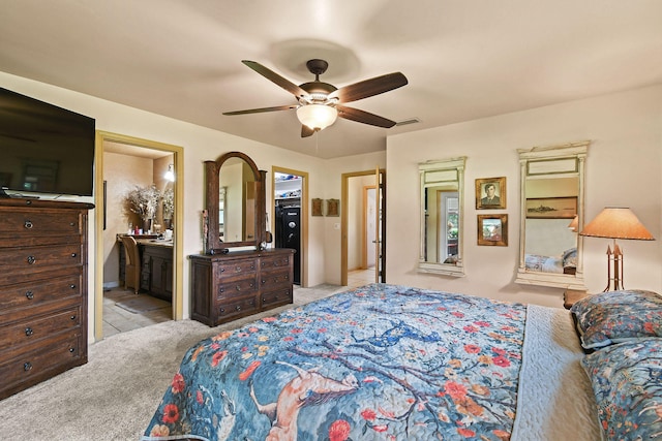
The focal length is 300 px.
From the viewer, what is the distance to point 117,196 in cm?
546

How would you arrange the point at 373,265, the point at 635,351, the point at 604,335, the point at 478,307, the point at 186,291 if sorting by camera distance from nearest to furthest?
the point at 635,351
the point at 604,335
the point at 478,307
the point at 186,291
the point at 373,265

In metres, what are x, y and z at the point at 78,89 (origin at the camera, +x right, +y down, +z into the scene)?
(-2.34, -1.22, 2.73)

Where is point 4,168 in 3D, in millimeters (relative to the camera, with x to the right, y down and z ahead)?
(-2339, -371, 2115)

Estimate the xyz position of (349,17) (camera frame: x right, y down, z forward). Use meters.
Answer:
(0.11, -1.19, 1.73)

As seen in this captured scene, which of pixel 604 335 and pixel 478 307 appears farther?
pixel 478 307

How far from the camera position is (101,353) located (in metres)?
2.68

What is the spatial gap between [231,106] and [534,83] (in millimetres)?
2854

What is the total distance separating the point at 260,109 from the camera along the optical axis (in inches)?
91.0

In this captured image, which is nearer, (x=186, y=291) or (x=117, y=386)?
(x=117, y=386)

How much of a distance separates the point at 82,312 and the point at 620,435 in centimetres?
329

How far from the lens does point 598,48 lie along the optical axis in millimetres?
2027

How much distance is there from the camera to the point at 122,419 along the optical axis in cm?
183

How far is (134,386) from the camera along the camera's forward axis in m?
2.17

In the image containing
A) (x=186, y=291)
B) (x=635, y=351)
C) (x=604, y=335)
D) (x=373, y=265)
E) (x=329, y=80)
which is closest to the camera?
(x=635, y=351)

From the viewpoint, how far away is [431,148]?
383 cm

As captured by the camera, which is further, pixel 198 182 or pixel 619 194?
pixel 198 182

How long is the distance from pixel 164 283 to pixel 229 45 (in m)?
3.67

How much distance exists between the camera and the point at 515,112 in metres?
3.23

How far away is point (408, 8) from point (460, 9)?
30 cm

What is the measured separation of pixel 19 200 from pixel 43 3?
4.21 ft

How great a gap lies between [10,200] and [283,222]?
3798 mm

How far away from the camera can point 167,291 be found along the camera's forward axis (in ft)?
14.4
